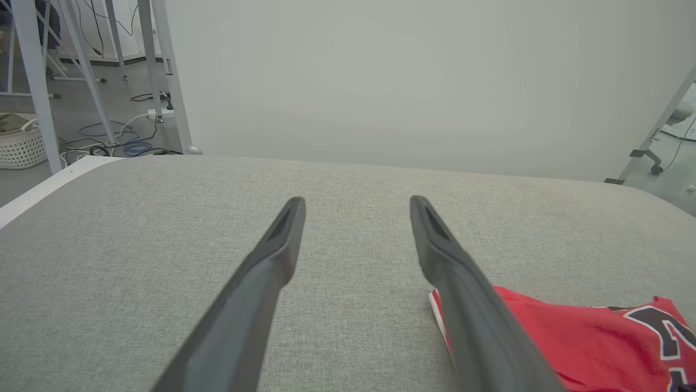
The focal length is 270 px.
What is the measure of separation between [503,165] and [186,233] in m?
0.736

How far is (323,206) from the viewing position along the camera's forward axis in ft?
1.091

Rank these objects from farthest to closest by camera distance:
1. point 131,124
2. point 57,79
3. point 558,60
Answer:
point 57,79
point 131,124
point 558,60

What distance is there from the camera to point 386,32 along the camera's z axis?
546 mm

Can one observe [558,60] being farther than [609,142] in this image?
No

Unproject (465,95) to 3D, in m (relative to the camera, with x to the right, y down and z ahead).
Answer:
(0.272, -0.213, 0.611)

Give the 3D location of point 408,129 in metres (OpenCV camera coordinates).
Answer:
(0.152, -0.143, 0.661)

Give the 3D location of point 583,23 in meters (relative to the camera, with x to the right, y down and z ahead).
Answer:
(0.486, -0.338, 0.519)

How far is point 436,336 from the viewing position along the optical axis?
208 millimetres

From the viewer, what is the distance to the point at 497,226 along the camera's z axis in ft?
1.087

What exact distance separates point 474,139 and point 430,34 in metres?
0.277

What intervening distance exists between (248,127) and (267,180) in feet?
1.149

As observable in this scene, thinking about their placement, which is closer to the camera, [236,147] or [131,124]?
[236,147]

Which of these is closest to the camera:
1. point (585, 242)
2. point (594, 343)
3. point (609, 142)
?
point (594, 343)

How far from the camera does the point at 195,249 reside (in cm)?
25.6

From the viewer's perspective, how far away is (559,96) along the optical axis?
60.3cm

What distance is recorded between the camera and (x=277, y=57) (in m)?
0.577

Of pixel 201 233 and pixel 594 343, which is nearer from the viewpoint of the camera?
pixel 594 343

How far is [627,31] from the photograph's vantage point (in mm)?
521

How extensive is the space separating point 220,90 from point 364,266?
56.8 cm

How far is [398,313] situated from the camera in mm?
220

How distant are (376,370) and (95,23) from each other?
299.8cm

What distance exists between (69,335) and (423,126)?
26.22 inches
